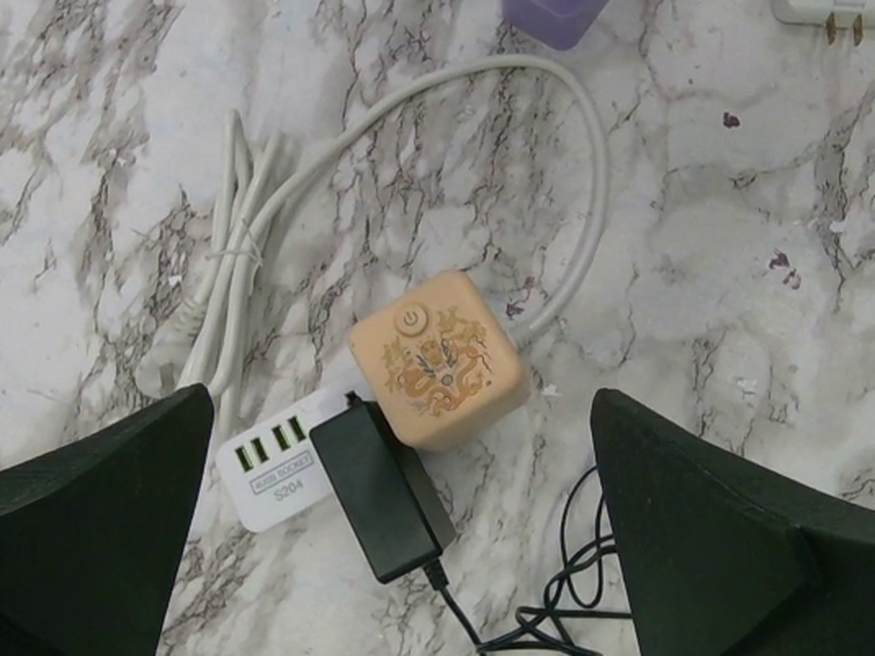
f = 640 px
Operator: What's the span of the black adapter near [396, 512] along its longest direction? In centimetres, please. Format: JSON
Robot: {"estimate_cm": 7.0}
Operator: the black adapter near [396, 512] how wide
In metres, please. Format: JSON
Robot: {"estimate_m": 0.039}
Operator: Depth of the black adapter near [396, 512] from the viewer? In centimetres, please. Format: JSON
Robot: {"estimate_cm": 26.1}
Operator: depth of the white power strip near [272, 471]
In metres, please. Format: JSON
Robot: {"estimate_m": 0.317}
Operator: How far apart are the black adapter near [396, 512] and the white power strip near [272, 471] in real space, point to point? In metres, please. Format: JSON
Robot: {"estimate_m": 0.086}
